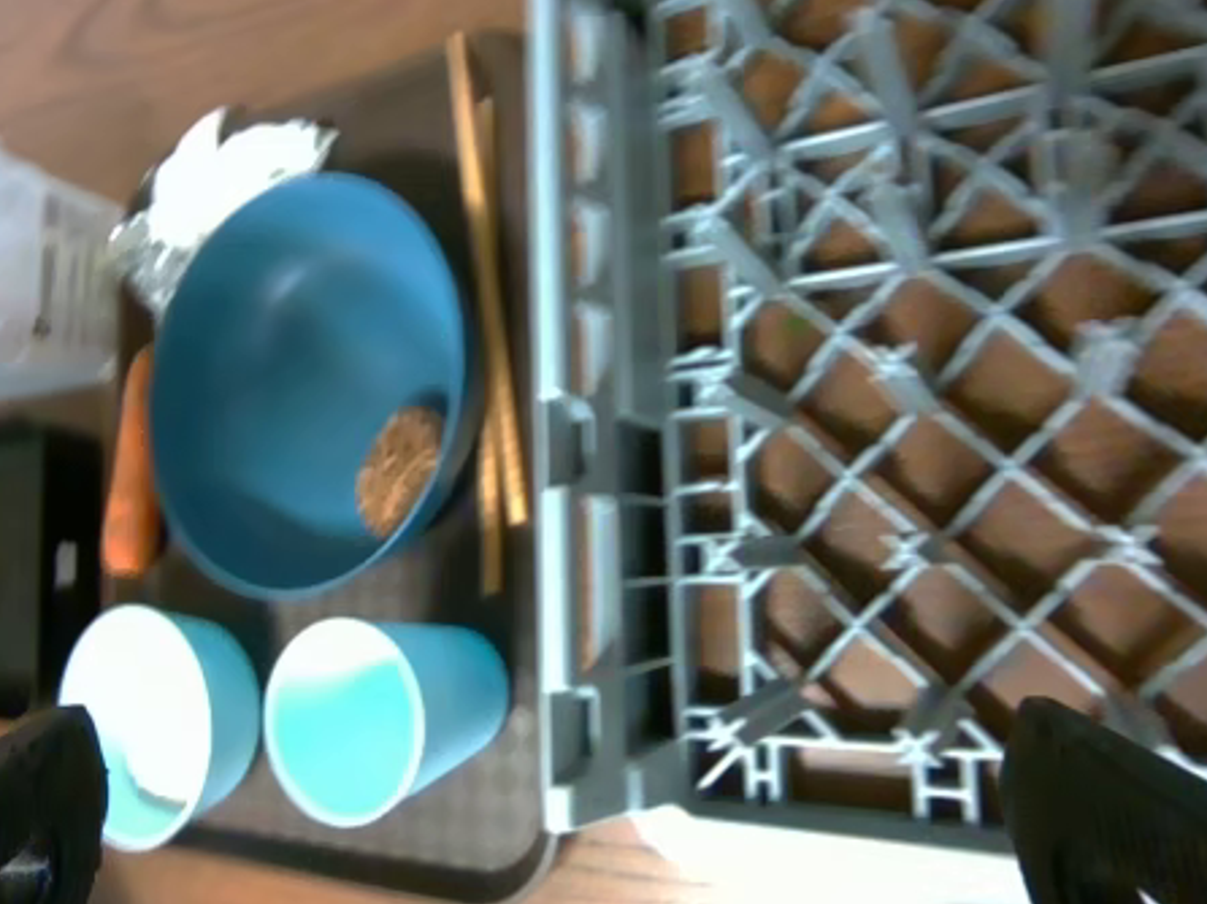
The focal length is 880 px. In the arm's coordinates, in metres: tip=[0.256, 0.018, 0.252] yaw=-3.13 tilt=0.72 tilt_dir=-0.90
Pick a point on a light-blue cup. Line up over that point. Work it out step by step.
Light-blue cup: at (369, 756)
Spot straight below the gripper: (898, 629)
Error right in the image ≈ -0.209 m
Error up in the image ≈ -0.060 m
Image right, in the arm's axes = (cos(yaw), sin(yaw)) = (cos(-3.13), sin(-3.13)) = (-1.000, -0.012)
Image up, in the arm's axes = (-sin(yaw), cos(yaw)) = (0.012, -1.000)
Move = error right × image right + error up × image up = -0.209 × (-1.000, -0.012) + (-0.060) × (0.012, -1.000) = (0.208, 0.063) m
New position = tip + move = (0.256, 0.018) + (0.208, 0.063) = (0.464, 0.081) m
Distance to move = √(0.208² + 0.063²) = 0.217 m
Lined up before the move (within 0.02 m)? 0.217 ≥ 0.02, so no
